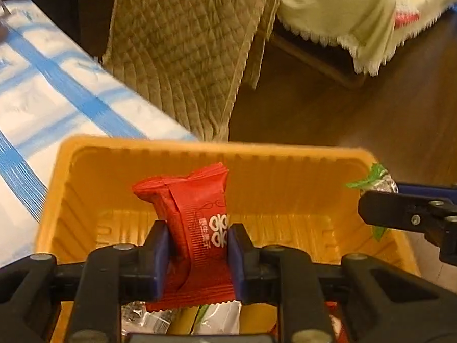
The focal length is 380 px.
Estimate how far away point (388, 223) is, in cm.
18.1
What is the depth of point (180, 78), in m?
0.934
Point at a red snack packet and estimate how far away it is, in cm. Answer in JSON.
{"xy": [189, 203], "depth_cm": 15.0}
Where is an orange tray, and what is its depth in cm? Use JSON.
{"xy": [291, 196], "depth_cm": 33.8}
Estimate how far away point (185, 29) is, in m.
0.852
